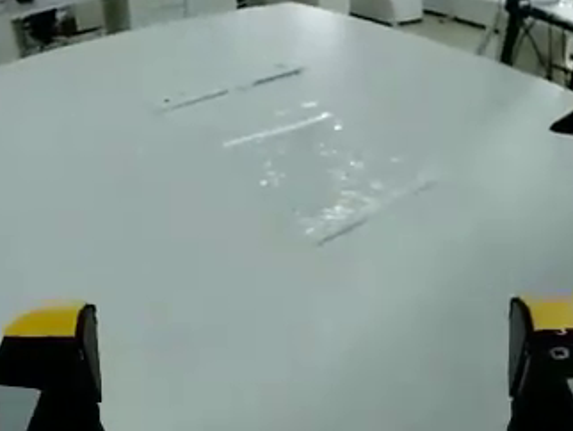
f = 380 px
- the white worktop at (x=73, y=186) range from camera: 39.7 cm.
- the point at (x=299, y=285)–the point at (x=427, y=303) distance: 10.4 cm.
- 3D dist the point at (x=556, y=289) to the point at (x=266, y=11): 115.7 cm.
- depth at the point at (x=266, y=11): 110.8 cm.
- viewer distance to the point at (x=324, y=351): 26.0 cm.
- depth at the point at (x=427, y=303): 28.6 cm.
- farther item, the point at (x=193, y=419) vs the point at (x=299, y=285): The point at (x=299, y=285).
- depth of the point at (x=312, y=100): 56.9 cm.
